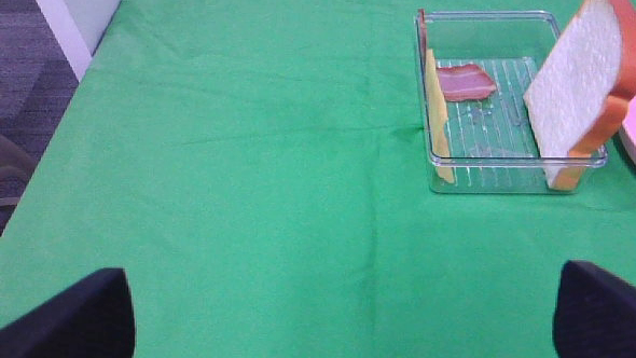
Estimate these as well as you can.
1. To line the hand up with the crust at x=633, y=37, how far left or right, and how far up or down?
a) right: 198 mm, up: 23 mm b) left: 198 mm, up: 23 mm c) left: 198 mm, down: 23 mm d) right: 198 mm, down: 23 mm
a) right: 198 mm, up: 23 mm
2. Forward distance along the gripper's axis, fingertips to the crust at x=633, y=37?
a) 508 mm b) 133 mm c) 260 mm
c) 260 mm
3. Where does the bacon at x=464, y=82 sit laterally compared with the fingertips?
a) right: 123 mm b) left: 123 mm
a) right: 123 mm
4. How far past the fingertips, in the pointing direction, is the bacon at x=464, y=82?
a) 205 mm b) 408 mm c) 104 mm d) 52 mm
b) 408 mm
